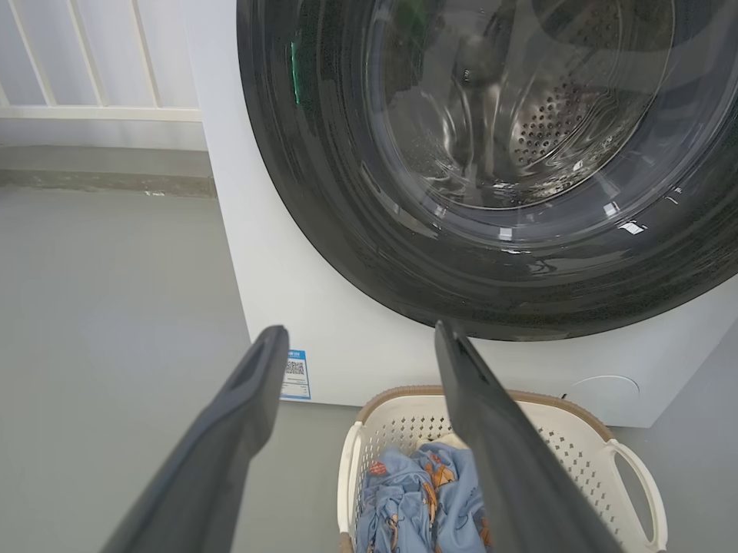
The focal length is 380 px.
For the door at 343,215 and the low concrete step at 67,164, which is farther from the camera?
the low concrete step

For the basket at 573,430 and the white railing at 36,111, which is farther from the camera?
the white railing

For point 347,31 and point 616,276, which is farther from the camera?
point 616,276

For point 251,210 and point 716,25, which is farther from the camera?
point 251,210

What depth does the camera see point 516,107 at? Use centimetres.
33.7 cm

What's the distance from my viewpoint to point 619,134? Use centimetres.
34.0 cm

